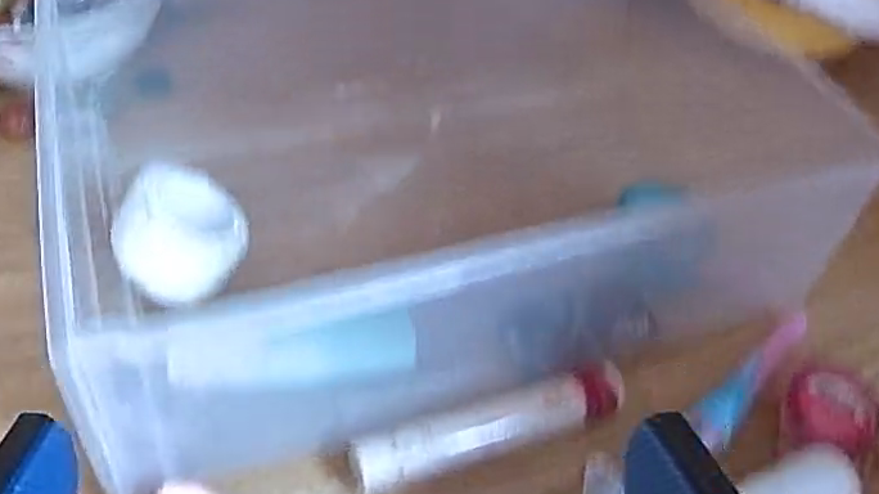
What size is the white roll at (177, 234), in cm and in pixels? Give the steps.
Physical size ~ 4.3 cm
Opposite edges: (136, 292), (216, 181)
Size in pixels = sqrt((216 - 136)**2 + (292 - 181)**2) = 137 px
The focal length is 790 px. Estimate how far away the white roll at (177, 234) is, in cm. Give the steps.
Distance = focal length * physical size / size in pixels = 790 * 4.3 / 137 = 24.8 cm
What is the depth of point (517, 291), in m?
0.184
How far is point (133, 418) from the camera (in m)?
0.167
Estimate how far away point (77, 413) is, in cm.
15.5
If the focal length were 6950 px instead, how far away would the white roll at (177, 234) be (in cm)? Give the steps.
Distance = focal length * physical size / size in pixels = 6950 * 4.3 / 137 = 218.1 cm
